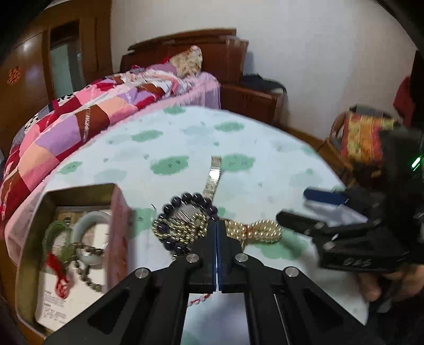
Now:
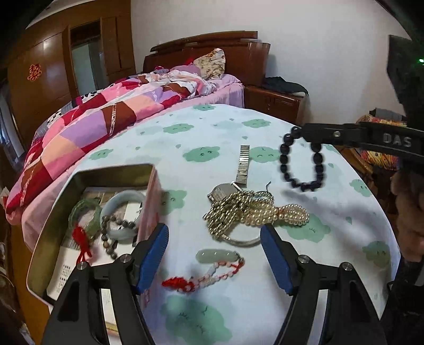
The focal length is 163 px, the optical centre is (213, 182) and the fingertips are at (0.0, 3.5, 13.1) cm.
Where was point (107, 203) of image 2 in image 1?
[76, 226]
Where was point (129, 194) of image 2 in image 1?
[96, 215]
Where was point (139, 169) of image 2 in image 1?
[104, 188]
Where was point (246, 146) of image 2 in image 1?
[217, 157]
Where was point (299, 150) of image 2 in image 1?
[275, 156]
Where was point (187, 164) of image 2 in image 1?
[155, 177]
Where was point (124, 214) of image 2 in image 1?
[93, 237]
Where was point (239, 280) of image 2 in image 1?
[211, 304]
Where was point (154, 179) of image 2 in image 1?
[118, 199]
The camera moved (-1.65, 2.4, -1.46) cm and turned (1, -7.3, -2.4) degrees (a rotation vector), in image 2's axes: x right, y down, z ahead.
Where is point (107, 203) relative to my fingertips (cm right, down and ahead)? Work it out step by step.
Match in image 1: (76, 226)
Lens distortion: too large to triangulate
Depth: about 18.4 cm
Right of the camera: about -14.3 cm
Down from the camera: about 2.8 cm
Offset = (right, down, depth) - fingertips = (-14.3, 2.8, 18.4) - (0.0, 3.5, 13.1) = (-14.3, -0.7, 5.3) cm
Between the fingers? no
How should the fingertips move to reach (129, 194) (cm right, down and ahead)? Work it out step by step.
Match in image 1: (96, 215)
Lens distortion: too large to triangulate
Depth: about 20.2 cm
Right of the camera: about -11.5 cm
Down from the camera: about 1.6 cm
Offset = (right, down, depth) - fingertips = (-11.5, 1.6, 20.2) - (0.0, 3.5, 13.1) = (-11.5, -1.9, 7.1) cm
Between the fingers? no
